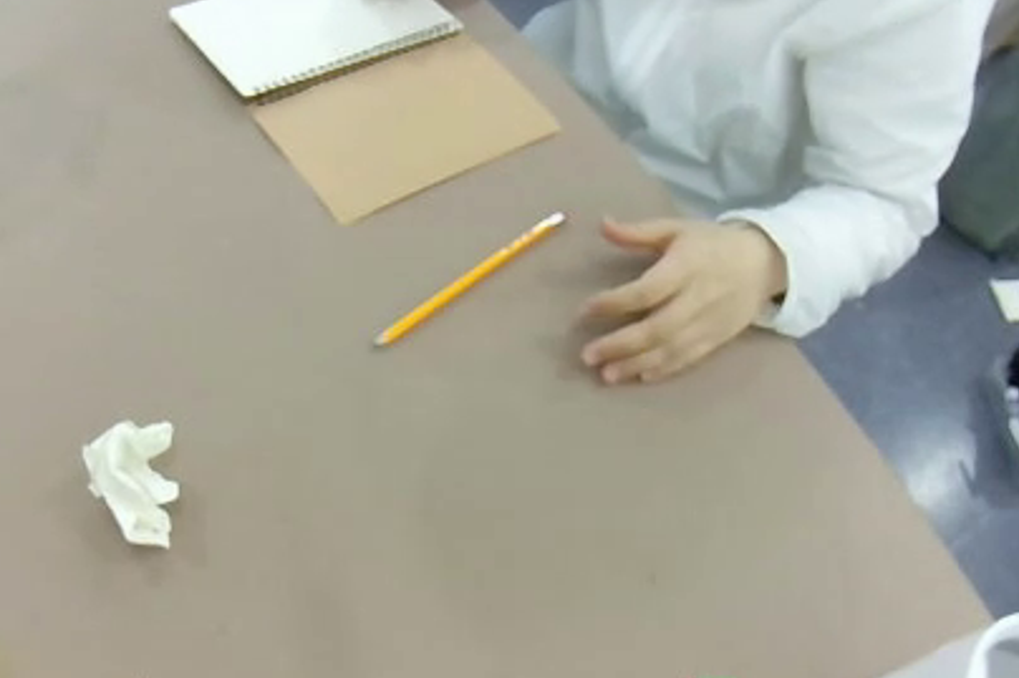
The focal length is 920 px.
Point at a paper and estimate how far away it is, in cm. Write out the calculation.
Position in the image: (122, 480)
Endpoints: (125, 421), (136, 542)
Size in the image = sqrt((136 - 125)**2 + (542 - 421)**2) = 121 px
Actual size ~ 6.7 cm
Distance = focal length * actual size / size in the image = 920 * 6.7 / 121 = 50.9 cm
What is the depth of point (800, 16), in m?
0.600
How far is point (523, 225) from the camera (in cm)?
63.9
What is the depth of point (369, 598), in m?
0.506
